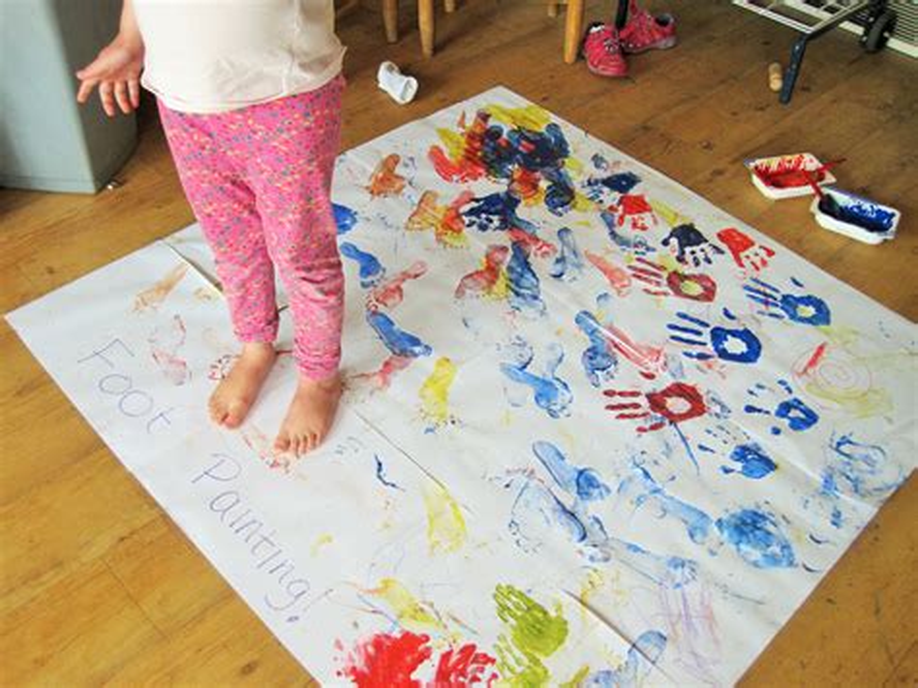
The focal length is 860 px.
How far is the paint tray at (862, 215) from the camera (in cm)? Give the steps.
Endpoints: (812, 201), (897, 232)
Real span ≈ 16.2 cm
Span in pixels = √((897 − 812)² + (232 − 201)²) = 90 px
Depth = focal length × real span / span in pixels = 860 × 16.2 / 90 = 154.8 cm
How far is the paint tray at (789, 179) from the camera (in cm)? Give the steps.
Endpoints: (751, 181), (830, 170)
Real span ≈ 15.2 cm
Span in pixels = √((830 − 751)² + (181 − 170)²) = 80 px
Depth = focal length × real span / span in pixels = 860 × 15.2 / 80 = 163.4 cm
